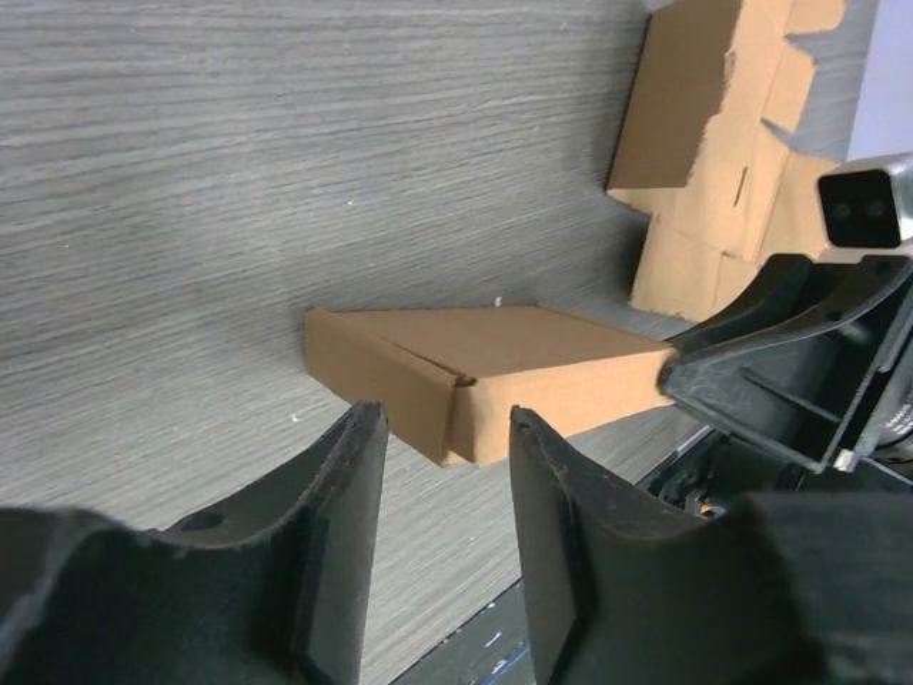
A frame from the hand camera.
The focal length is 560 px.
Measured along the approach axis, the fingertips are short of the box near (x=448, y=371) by 17 mm.
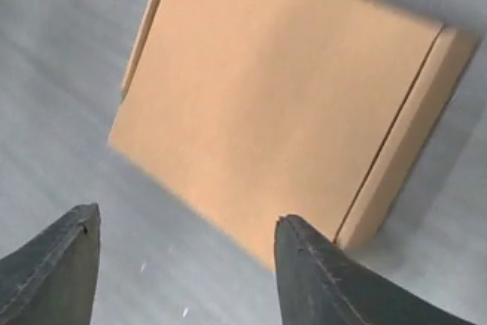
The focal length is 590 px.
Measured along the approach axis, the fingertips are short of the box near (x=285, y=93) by 77 mm.
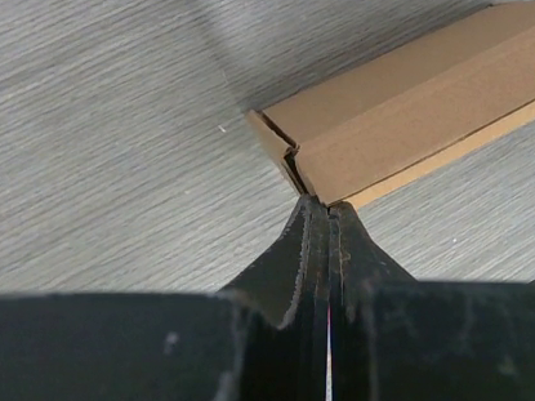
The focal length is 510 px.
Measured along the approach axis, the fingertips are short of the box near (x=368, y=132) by 14 mm.
